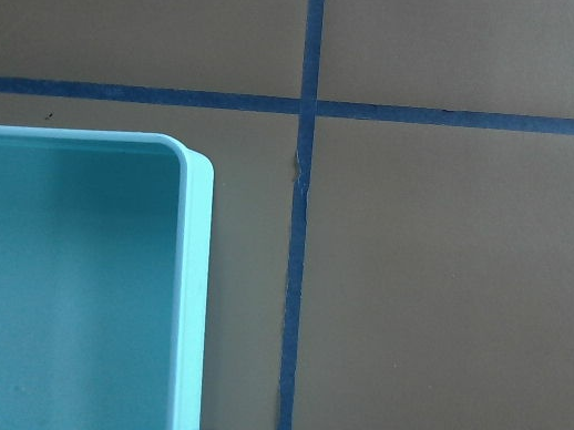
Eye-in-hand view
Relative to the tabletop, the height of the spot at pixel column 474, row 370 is 0 millimetres.
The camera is 329 millimetres above the tabletop.
